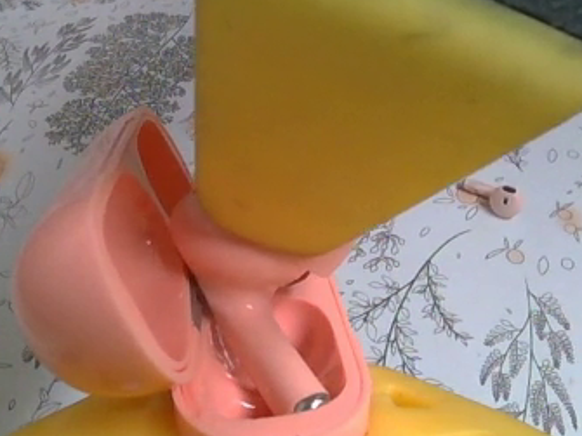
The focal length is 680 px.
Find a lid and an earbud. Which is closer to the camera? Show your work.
Lid: at (103, 280), depth ≈ 5.9 cm
Earbud: at (504, 198), depth ≈ 32.3 cm
Compare the depths: 5.9 < 32.3
Answer: lid
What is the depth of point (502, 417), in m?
0.072
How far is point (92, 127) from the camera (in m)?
0.388
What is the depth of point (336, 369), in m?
0.075
